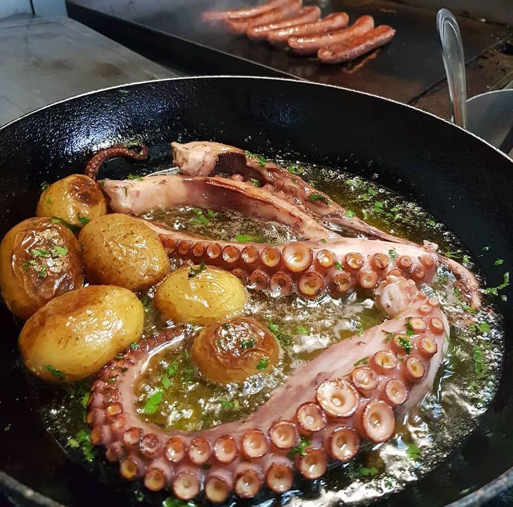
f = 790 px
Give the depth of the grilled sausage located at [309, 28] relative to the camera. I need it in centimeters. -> 87.0
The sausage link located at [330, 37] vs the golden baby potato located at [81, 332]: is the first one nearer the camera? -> no
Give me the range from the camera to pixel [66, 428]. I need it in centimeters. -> 40.7
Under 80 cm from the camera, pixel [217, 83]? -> yes
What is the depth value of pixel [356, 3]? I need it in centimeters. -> 100.8
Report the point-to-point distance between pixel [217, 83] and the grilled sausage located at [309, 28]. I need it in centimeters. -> 31.3
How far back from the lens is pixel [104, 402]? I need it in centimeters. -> 39.8
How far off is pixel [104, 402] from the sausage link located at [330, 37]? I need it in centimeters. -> 55.0
